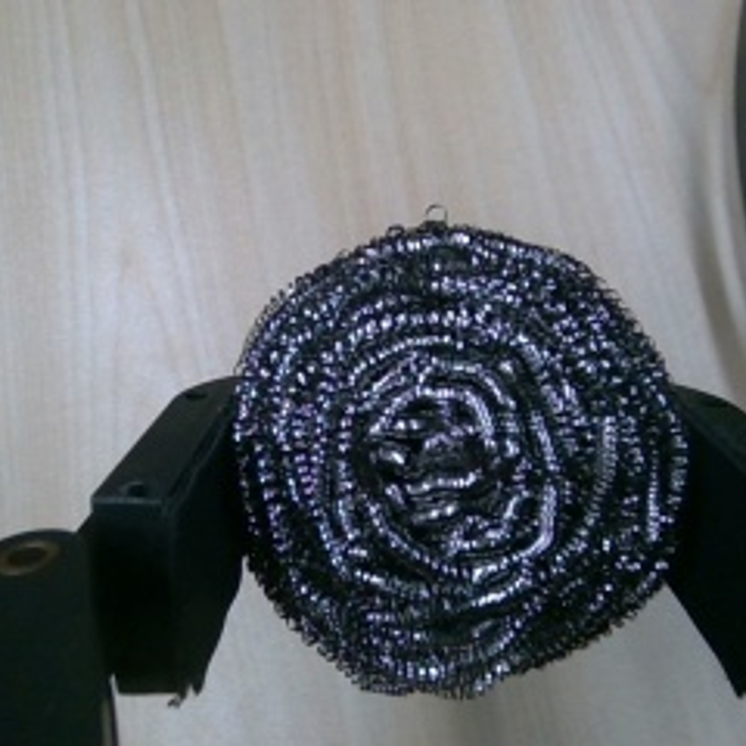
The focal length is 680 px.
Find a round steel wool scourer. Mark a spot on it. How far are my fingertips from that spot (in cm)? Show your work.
Where the fingertips would meet: at (431, 412), depth ~ 11.2 cm
Round steel wool scourer: at (458, 436), depth ~ 6.4 cm
Ahead = object depth - fingertip depth = 6.4 - 11.2 = -4.8 cm
Right of the fingertips ~ -0.1 cm
Down from the fingertips ~ 0.0 cm
Straight-line distance = sqrt(ahead**2 + right**2 + down**2) = sqrt((-4.8)**2 + (-0.1)**2 + 0.0**2) = 4.8 cm
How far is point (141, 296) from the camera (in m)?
0.186
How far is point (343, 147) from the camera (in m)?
0.190
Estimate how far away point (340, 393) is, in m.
0.068
